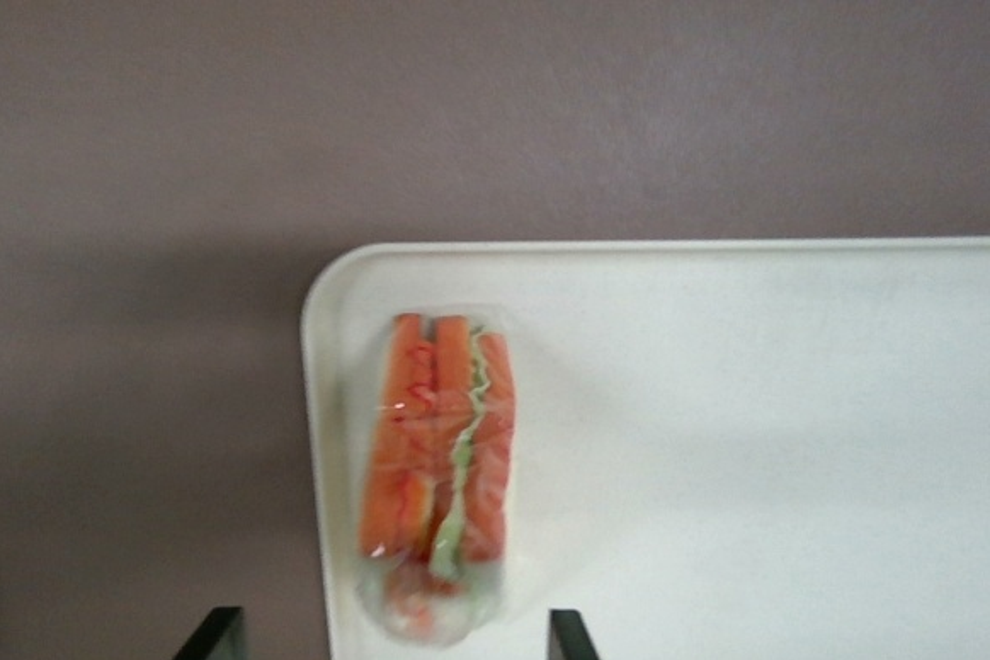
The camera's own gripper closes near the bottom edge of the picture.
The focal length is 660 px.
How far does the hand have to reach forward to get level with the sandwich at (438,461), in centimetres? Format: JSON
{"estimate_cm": 4.7}
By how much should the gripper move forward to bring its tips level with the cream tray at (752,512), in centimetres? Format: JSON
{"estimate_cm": 12.5}
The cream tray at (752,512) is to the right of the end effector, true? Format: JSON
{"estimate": true}
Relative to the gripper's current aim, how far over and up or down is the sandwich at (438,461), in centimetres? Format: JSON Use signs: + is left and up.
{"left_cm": -0.9, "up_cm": 3.1}
